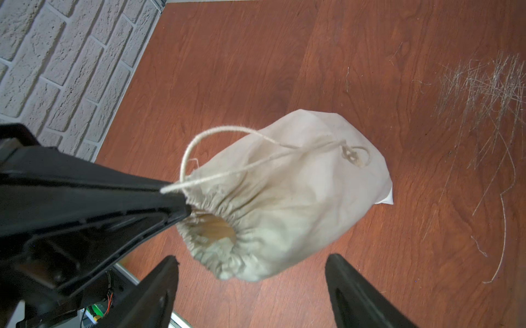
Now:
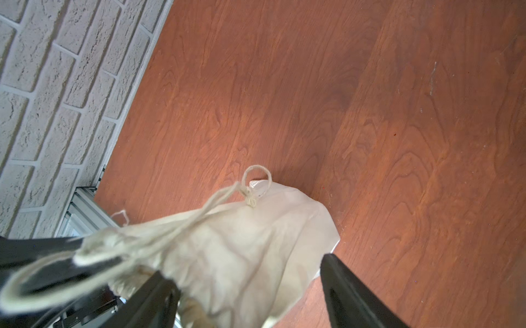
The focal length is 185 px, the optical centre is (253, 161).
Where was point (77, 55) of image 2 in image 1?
[62, 86]
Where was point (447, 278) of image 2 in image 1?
[376, 242]
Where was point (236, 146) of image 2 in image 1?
[198, 151]
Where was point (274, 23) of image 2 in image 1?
[228, 50]
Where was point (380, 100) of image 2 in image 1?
[311, 100]
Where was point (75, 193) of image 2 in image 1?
hidden
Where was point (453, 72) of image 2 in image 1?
[361, 73]
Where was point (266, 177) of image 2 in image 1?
hidden
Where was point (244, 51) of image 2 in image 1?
[204, 73]
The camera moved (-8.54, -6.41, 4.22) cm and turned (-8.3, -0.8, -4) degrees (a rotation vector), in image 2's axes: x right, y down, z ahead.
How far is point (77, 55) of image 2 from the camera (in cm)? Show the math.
Same point in image 1: (62, 86)
Lens distortion: small, but non-square pixels can throw off triangulation
Depth by eye ≈ 43.5 cm
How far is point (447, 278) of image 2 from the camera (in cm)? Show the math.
Same point in image 1: (376, 242)
Lens distortion: small, but non-square pixels can throw off triangulation
Depth by eye ≈ 26.2 cm
